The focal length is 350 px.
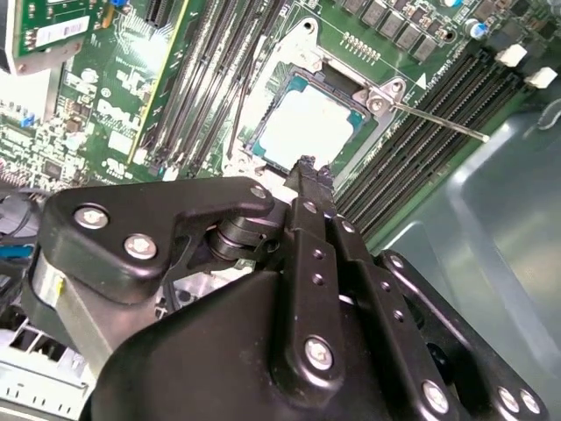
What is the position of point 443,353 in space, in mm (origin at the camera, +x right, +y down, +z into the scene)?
(46, 41, 98)

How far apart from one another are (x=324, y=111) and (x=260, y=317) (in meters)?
0.14

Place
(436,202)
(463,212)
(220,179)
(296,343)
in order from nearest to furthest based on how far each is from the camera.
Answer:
(296,343)
(220,179)
(463,212)
(436,202)

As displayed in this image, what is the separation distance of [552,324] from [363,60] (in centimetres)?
14.2

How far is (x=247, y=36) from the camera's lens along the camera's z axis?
0.17 metres

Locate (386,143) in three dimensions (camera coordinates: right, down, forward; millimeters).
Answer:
(63, -38, 204)

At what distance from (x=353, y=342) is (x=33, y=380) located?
266 millimetres

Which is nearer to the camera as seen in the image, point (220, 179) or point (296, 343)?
point (296, 343)

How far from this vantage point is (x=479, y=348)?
9.2cm

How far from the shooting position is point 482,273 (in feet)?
0.54

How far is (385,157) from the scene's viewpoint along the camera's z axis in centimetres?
20.8

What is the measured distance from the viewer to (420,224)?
0.22m

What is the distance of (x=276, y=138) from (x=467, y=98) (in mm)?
105

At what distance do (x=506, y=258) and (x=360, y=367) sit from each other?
0.393 feet

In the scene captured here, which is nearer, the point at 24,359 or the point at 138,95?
the point at 138,95

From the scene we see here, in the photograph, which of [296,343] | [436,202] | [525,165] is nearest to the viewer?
[296,343]

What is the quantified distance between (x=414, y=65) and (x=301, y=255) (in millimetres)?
140

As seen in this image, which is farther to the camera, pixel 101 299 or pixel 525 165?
pixel 525 165

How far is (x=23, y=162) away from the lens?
0.23 meters

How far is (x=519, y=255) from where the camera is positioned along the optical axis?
151 mm

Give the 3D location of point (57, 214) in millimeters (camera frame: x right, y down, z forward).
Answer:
(-43, 1, 67)

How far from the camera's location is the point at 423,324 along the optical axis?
10.3 centimetres

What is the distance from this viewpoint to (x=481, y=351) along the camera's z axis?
0.09 m
